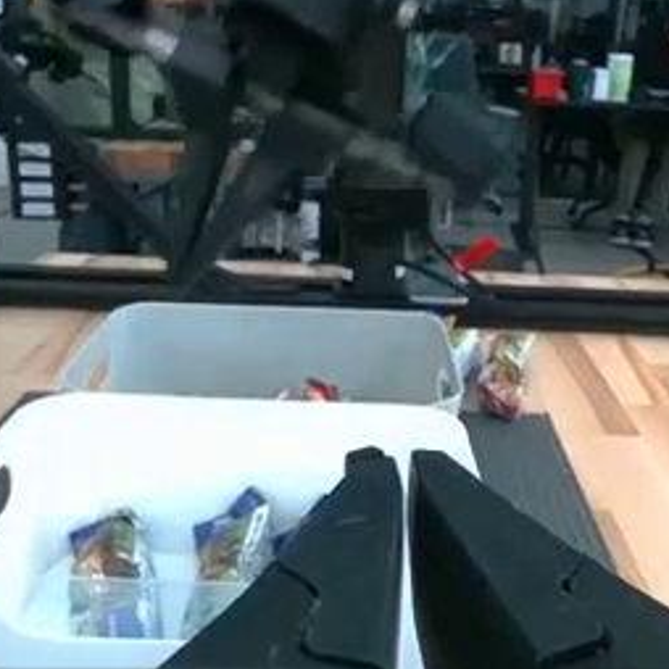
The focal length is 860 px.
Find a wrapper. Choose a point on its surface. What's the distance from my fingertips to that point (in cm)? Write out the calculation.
Where the fingertips would meet: at (425, 502), depth: about 10.9 cm
Wrapper: at (111, 596), depth: about 34.0 cm
Forward = object depth - fingertip depth = 34.0 - 10.9 = 23.1 cm
Right of the fingertips: about -10.2 cm
Down from the fingertips: about 7.7 cm
Distance = sqrt(forward^2 + right^2 + down^2) = sqrt(23.1^2 + (-10.2)^2 + 7.7^2) = 26.4 cm
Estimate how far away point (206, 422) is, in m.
0.388
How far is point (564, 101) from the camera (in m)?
3.887
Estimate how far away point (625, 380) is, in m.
0.643
